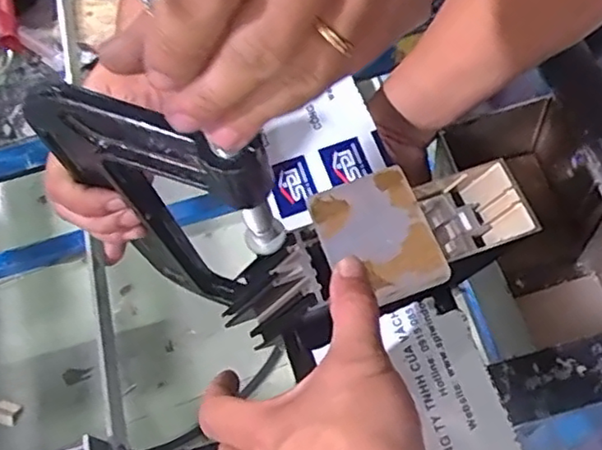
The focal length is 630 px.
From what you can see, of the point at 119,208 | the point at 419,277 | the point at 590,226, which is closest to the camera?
the point at 419,277

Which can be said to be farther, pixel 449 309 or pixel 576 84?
pixel 576 84

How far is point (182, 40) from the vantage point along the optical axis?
0.180 meters

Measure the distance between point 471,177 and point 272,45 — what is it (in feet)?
0.770

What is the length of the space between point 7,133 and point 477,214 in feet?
1.366

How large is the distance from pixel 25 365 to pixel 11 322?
96mm

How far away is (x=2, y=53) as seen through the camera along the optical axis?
2.427ft

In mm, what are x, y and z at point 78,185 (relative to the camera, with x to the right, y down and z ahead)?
(-132, -24, 376)

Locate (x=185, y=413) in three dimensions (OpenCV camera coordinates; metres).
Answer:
(-0.228, 0.372, 1.252)

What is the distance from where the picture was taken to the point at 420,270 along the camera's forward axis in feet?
1.142

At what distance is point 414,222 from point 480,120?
0.216m

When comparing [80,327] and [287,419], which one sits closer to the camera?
[287,419]

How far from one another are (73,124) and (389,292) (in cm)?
18.3

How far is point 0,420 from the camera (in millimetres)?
1277

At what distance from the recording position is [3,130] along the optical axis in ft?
1.856

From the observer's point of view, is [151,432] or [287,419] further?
[151,432]

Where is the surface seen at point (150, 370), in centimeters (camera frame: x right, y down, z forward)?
(-31.1, 30.1, 130.9)

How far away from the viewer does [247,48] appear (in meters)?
0.186

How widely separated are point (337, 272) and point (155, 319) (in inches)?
42.55

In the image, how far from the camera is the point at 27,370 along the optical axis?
1.332 meters

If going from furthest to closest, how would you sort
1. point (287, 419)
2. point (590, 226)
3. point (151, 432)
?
point (151, 432)
point (590, 226)
point (287, 419)

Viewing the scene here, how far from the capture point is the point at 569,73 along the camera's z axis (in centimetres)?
51.8

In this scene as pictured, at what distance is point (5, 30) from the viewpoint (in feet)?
2.351
